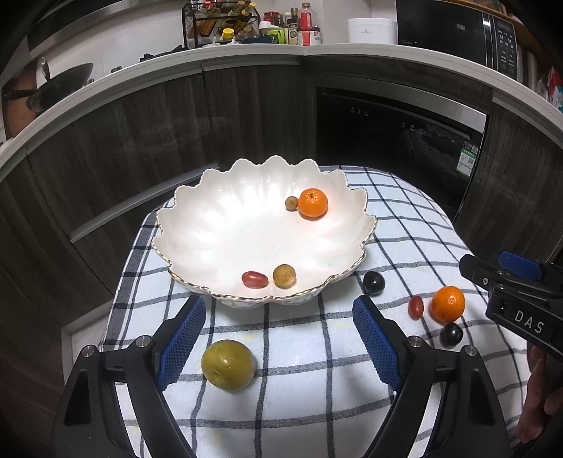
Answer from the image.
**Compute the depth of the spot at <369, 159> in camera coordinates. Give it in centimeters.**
63.6

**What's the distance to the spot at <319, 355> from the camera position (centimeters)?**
19.1

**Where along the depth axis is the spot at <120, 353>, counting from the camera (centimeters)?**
6.1

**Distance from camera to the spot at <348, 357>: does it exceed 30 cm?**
No.

